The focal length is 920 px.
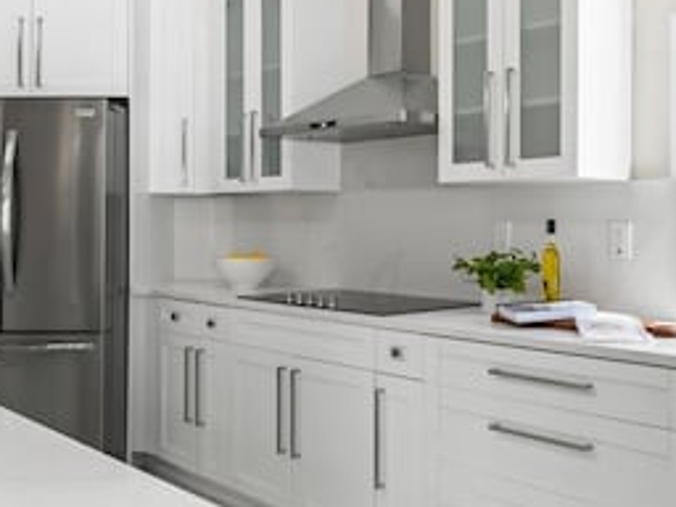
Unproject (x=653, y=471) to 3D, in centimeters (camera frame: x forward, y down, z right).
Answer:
(207, 51, 74)

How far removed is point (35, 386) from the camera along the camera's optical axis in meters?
4.00

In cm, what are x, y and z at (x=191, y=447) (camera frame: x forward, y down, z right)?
(387, 79, -58)

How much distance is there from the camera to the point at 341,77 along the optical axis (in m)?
4.03

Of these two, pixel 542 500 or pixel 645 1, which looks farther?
pixel 645 1

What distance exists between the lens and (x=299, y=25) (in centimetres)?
387

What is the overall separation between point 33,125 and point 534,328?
2.45 m

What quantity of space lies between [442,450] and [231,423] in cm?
118

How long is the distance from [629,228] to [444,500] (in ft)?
3.33

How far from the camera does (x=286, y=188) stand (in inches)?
153

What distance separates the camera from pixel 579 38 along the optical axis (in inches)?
103

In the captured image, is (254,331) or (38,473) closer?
(38,473)

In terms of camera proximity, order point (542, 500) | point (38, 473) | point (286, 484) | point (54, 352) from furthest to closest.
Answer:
1. point (54, 352)
2. point (286, 484)
3. point (542, 500)
4. point (38, 473)

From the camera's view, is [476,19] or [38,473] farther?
[476,19]

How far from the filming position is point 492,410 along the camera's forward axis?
8.18 feet

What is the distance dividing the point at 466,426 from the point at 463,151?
3.05 feet

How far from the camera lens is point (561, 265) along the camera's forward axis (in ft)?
9.93

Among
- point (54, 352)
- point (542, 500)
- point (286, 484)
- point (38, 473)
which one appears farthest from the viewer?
point (54, 352)

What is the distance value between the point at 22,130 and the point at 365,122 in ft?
5.26

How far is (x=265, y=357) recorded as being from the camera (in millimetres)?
3390

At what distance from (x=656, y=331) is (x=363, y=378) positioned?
0.95m

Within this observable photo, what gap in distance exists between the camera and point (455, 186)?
3.43 meters

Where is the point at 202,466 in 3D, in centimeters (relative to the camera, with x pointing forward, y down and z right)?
(380, 85, -53)
